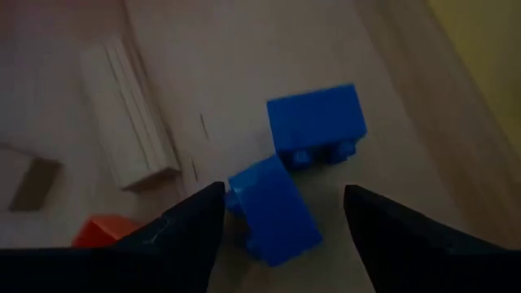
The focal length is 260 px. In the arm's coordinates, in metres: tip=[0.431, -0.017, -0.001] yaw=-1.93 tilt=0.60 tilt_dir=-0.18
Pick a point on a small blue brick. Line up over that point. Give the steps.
Small blue brick: at (275, 209)
Where the gripper would land: (288, 192)
Error right in the picture ≈ -0.004 m
Error up in the picture ≈ -0.008 m
Picture right, in the arm's axes = (cos(yaw), sin(yaw)) = (cos(-1.93), sin(-1.93)) = (-0.352, -0.936)
Picture up, in the arm's axes = (-sin(yaw), cos(yaw)) = (0.936, -0.352)
Move = error right × picture right + error up × picture up = -0.004 × (-0.352, -0.936) + (-0.008) × (0.936, -0.352) = (-0.006, 0.007) m
New position = tip + move = (0.431, -0.017) + (-0.006, 0.007) = (0.425, -0.010) m
Length of the move = √((-0.006)² + 0.007²) = 0.009 m
Lined up to begin with (within 0.02 m)? 0.009 < 0.02, so yes
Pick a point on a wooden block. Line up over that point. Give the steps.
Wooden block: at (130, 114)
Where the gripper would land: (288, 192)
Error right in the picture ≈ -0.069 m
Error up in the picture ≈ 0.033 m
Picture right, in the arm's axes = (cos(yaw), sin(yaw)) = (cos(-1.93), sin(-1.93)) = (-0.352, -0.936)
Picture up, in the arm's axes = (-sin(yaw), cos(yaw)) = (0.936, -0.352)
Move = error right × picture right + error up × picture up = -0.069 × (-0.352, -0.936) + 0.033 × (0.936, -0.352) = (0.055, 0.053) m
New position = tip + move = (0.431, -0.017) + (0.055, 0.053) = (0.486, 0.036) m
Length of the move = √(0.055² + 0.053²) = 0.076 m
Lined up to begin with (within 0.02 m)? 0.076 ≥ 0.02, so no
